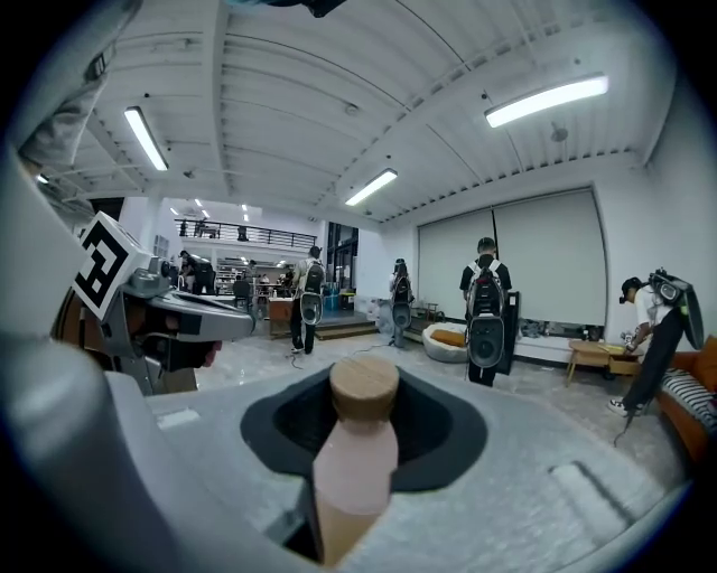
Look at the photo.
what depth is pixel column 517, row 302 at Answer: roughly 1717 mm
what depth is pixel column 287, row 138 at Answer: roughly 1757 mm
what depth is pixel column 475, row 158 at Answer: roughly 1913 mm
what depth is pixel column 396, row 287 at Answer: roughly 3081 mm
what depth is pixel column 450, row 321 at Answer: roughly 3397 mm
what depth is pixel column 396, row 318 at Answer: roughly 3110 mm
